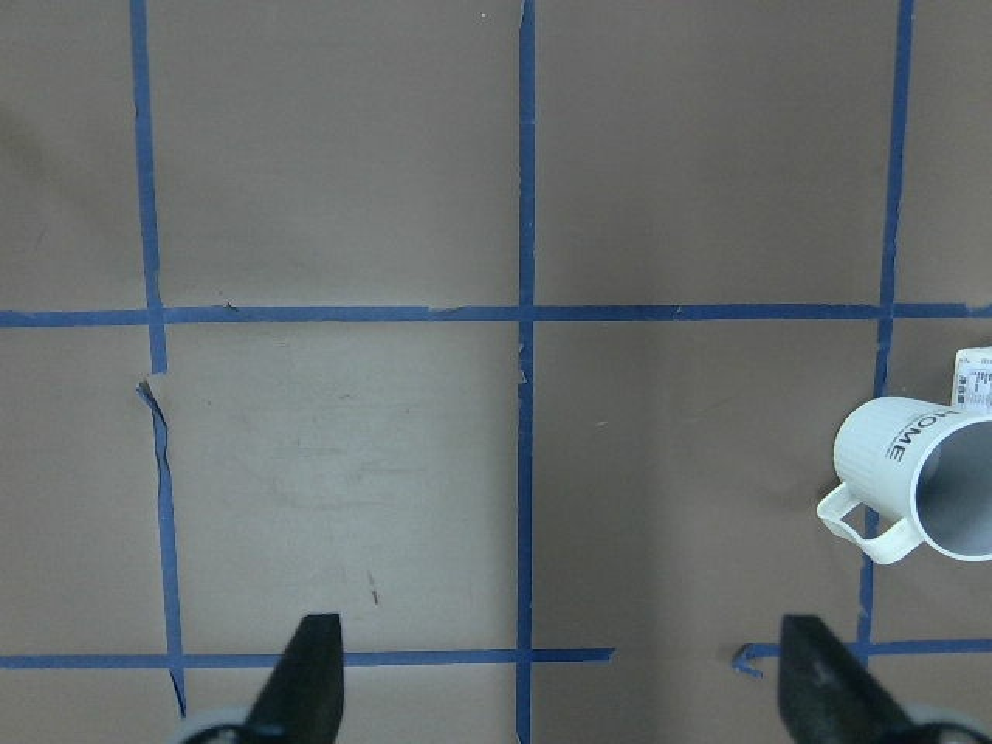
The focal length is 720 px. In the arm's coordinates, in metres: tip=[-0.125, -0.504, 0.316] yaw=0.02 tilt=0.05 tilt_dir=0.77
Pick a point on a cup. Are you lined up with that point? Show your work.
Cup: pixel (910, 458)
Where the gripper would land: (505, 423)
Offset right in the image ≈ 0.224 m
Offset up in the image ≈ -0.013 m
Image right, in the arm's axes = (cos(yaw), sin(yaw)) = (cos(0.02), sin(0.02)) = (1.000, 0.020)
Image up, in the arm's axes = (-sin(yaw), cos(yaw)) = (-0.020, 1.000)
Move = offset right × image right + offset up × image up = 0.224 × (1.000, 0.020) + (-0.013) × (-0.020, 1.000) = (0.224, -0.009) m
Target = tip + move = (-0.125, -0.504) + (0.224, -0.009) = (0.099, -0.513) m
Length of the move = √(0.224² + (-0.009)²) = 0.224 m
Lined up (within 0.02 m)? 0.224 ≥ 0.02, so no
